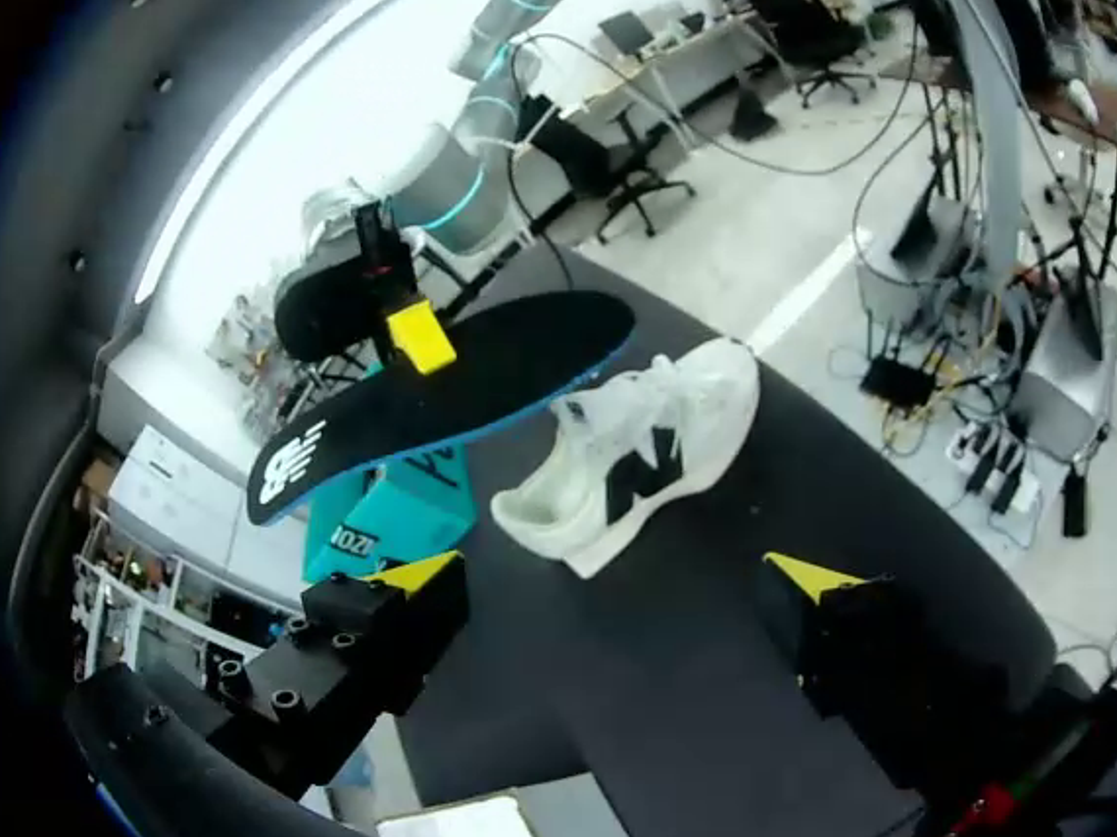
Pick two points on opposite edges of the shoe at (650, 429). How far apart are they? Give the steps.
Actual size ≈ 28.2 cm
Edges: (510, 536), (750, 354)
Size in pixels = sqrt((750 - 510)^2 + (536 - 354)^2) = 301 px
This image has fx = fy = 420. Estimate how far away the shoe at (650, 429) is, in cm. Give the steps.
Depth = focal length * actual size / size in pixels = 420 * 28.2 / 301 = 39.3 cm
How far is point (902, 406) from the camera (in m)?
0.875
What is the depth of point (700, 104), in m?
3.087
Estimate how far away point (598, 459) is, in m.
0.345
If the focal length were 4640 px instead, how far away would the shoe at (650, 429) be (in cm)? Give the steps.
Depth = focal length * actual size / size in pixels = 4640 * 28.2 / 301 = 434.7 cm
